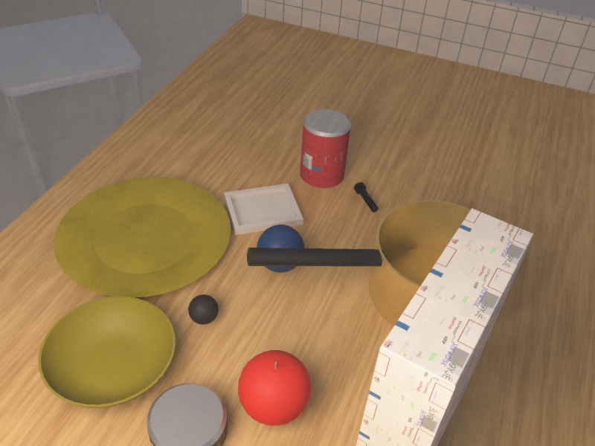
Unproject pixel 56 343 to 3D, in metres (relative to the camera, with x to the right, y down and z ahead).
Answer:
(-0.286, 0.143, 0.721)

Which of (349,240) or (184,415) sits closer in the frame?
(184,415)

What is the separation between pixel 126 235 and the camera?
888 millimetres

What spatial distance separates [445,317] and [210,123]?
739mm

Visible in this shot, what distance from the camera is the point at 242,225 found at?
0.905 meters

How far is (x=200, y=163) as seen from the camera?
1.026m

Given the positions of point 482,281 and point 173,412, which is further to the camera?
point 173,412

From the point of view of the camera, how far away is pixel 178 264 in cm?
84.8

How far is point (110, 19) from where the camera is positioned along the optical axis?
2.171 meters

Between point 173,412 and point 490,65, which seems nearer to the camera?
point 173,412

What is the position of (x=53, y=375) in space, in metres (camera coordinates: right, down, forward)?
(-0.278, 0.174, 0.693)

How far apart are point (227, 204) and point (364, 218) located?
0.700 ft

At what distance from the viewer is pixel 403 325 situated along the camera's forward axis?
1.534 ft

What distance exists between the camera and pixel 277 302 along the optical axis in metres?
0.817

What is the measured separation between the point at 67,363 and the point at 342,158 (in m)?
0.498

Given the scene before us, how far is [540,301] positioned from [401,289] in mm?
231

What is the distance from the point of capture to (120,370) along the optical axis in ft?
2.374
